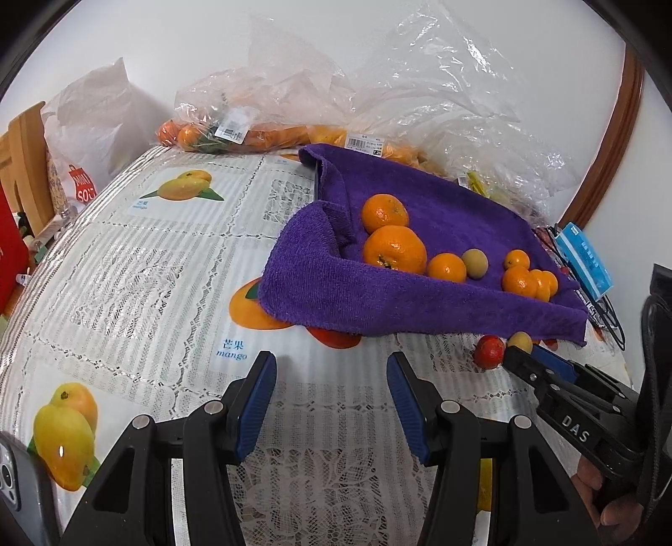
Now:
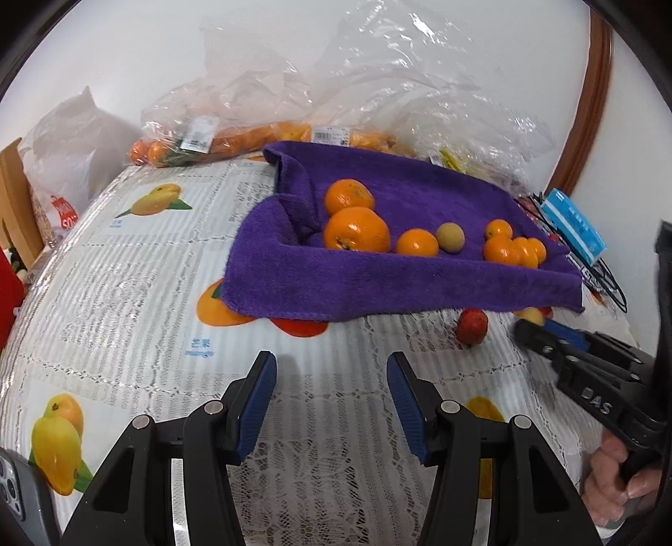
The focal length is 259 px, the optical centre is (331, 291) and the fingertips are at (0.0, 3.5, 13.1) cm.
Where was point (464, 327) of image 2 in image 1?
[482, 352]
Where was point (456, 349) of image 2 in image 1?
[472, 372]
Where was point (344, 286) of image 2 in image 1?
[384, 304]
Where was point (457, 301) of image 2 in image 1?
[478, 327]
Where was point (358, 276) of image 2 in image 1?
[398, 296]
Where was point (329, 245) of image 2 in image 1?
[369, 260]
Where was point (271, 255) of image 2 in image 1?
[318, 265]
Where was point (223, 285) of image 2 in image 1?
[261, 288]
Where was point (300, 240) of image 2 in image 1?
[340, 251]
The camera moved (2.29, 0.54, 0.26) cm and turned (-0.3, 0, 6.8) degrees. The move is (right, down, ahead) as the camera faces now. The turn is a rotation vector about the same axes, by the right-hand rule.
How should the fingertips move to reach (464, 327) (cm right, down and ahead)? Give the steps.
Same point in image 1: (482, 352)
Lens distortion: too large to triangulate
Depth ≈ 15.0 cm
Right of the camera ≈ 8.6 cm
Down from the camera ≈ 2.3 cm
Offset = (right, down, depth) - fingertips = (8.6, 2.3, 15.0) - (0.0, 3.5, 13.1) = (8.6, -1.2, 1.9) cm
Between the fingers? no
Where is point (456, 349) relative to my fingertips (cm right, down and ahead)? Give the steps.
Same point in image 1: (472, 372)
Lens distortion: too large to triangulate
Depth ≈ 15.5 cm
Right of the camera ≈ 8.3 cm
Down from the camera ≈ 3.8 cm
Offset = (right, down, depth) - fingertips = (8.3, 3.8, 15.5) - (0.0, 3.5, 13.1) = (8.3, 0.3, 2.4) cm
Between the fingers? no
